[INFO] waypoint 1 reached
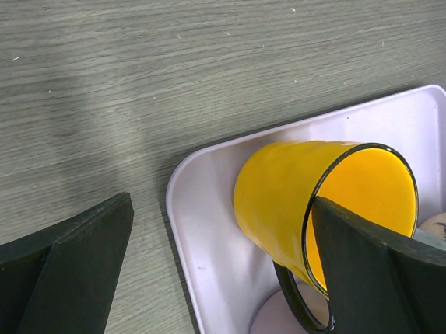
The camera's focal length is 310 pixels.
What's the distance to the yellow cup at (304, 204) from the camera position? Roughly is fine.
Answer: 6 inches.
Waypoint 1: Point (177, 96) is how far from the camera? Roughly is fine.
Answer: 8 inches.
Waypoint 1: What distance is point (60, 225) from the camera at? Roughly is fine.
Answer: 4 inches.
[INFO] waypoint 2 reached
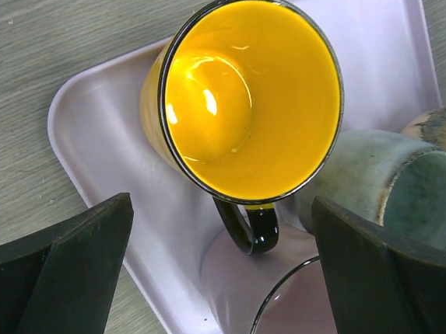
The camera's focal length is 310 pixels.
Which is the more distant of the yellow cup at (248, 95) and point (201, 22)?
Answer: The yellow cup at (248, 95).
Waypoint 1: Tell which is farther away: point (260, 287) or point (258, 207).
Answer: Point (260, 287).
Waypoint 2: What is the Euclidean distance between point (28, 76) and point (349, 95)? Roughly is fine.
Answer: 9 inches.
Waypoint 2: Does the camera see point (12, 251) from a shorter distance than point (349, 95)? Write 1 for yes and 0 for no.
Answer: 1
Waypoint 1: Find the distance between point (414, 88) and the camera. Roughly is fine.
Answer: 11 inches.
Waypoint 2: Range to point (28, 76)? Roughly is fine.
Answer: 7 inches.
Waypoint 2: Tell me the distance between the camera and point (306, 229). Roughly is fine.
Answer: 9 inches.
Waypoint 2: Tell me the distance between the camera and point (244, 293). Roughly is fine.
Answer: 6 inches.
